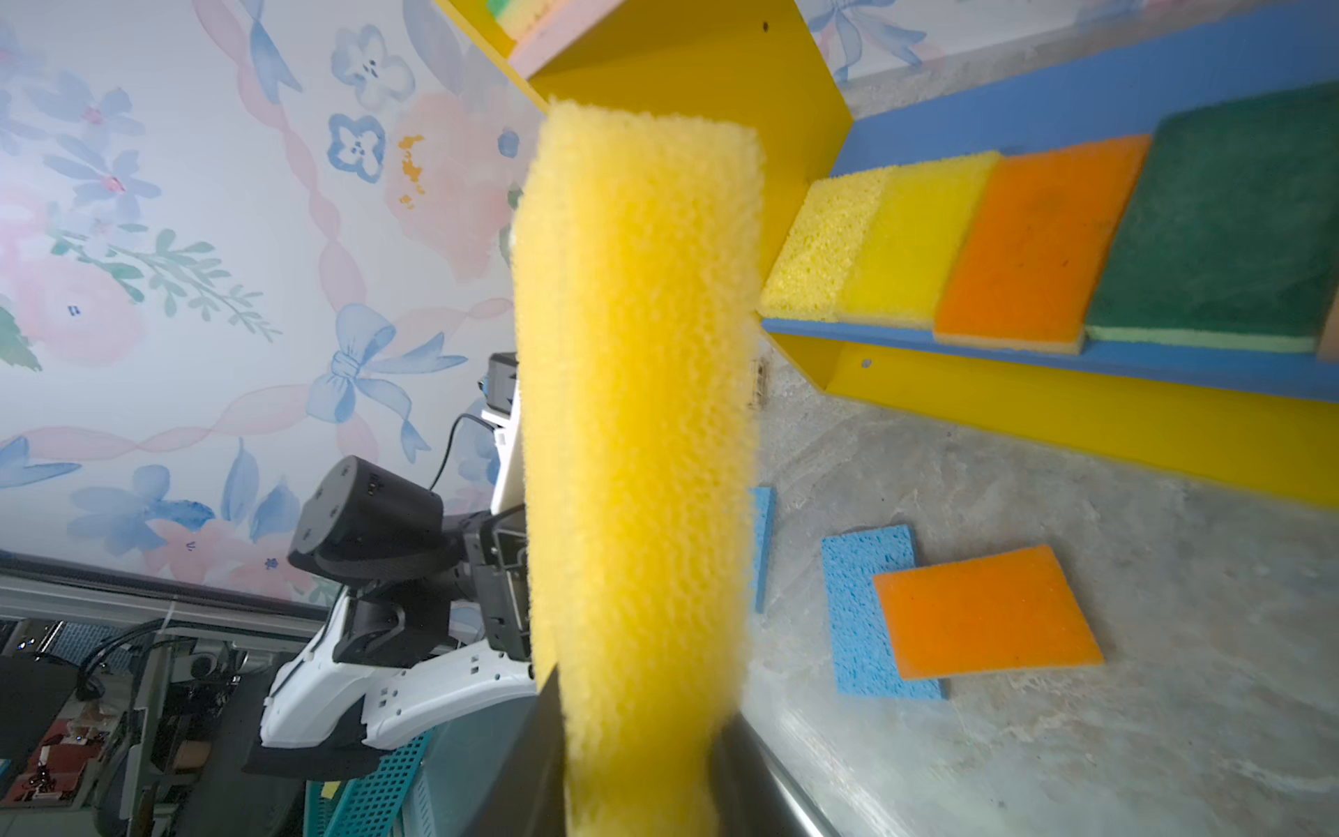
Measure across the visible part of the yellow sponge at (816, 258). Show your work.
Real size ≈ 12.2 cm
Edges: (793, 318), (849, 174)
Size in pixels = √((849 − 793)² + (318 − 174)²) = 155 px
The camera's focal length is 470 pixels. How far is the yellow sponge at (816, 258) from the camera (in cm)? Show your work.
Distance from the camera = focal length × real size / size in pixels = 470 × 12.2 / 155 = 37.0 cm
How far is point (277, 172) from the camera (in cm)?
47.3
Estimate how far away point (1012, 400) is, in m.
0.376
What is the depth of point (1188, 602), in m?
0.283
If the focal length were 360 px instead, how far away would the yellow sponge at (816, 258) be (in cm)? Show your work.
Distance from the camera = focal length × real size / size in pixels = 360 × 12.2 / 155 = 28.3 cm
